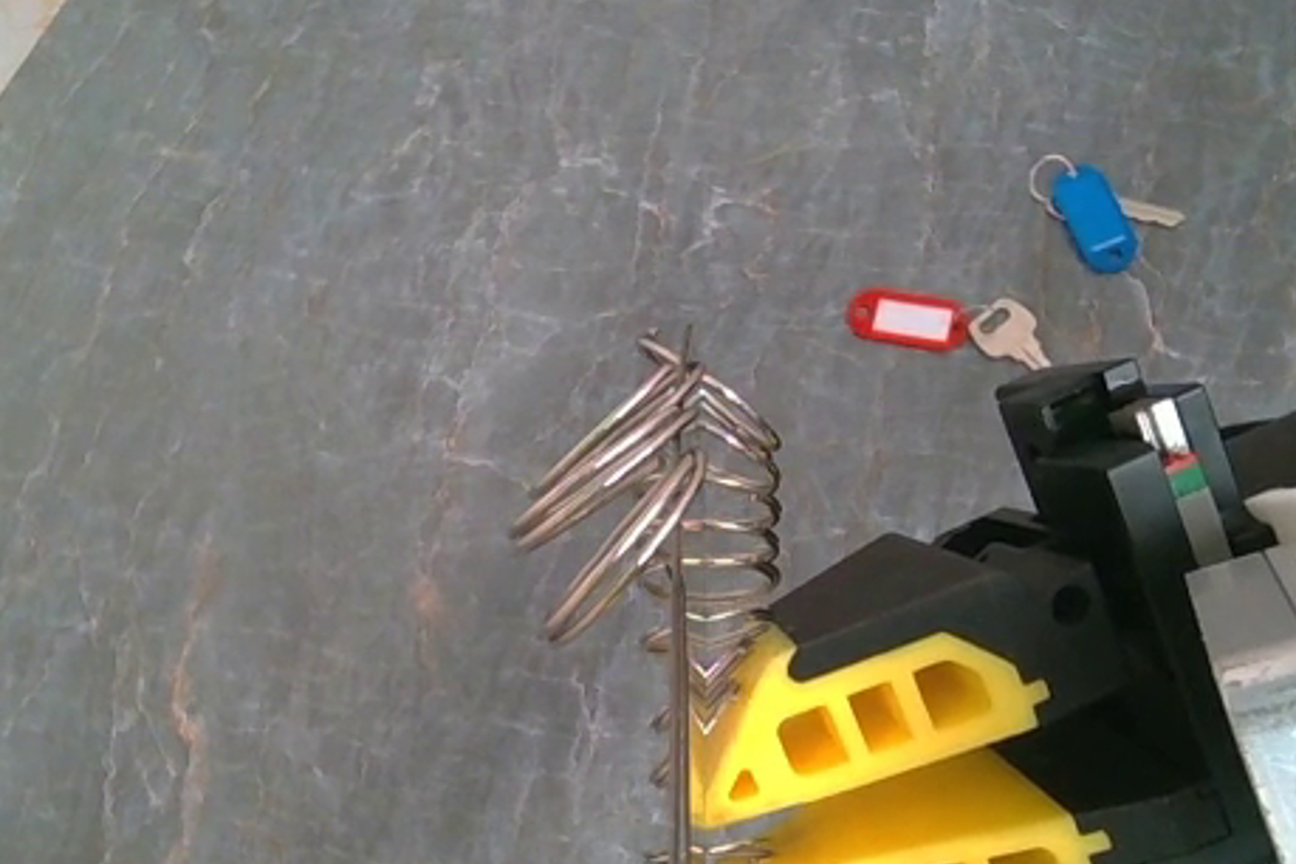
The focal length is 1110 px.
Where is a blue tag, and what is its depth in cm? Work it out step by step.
Location: (1094, 213)
Edge pixels: (1069, 171), (1121, 268)
Apparent size = √((1121 − 1069)² + (268 − 171)²) = 110 px
Physical size ≈ 4.6 cm
Depth = focal length × physical size / apparent size = 1110 × 4.6 / 110 = 46.4 cm
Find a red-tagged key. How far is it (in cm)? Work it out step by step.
Location: (885, 317)
Edge pixels: (848, 309), (968, 328)
Apparent size = √((968 − 848)² + (328 − 309)²) = 121 px
Physical size ≈ 4.9 cm
Depth = focal length × physical size / apparent size = 1110 × 4.9 / 121 = 45.0 cm
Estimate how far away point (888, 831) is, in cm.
18.8
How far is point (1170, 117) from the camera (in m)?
0.460
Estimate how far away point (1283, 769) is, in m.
0.106
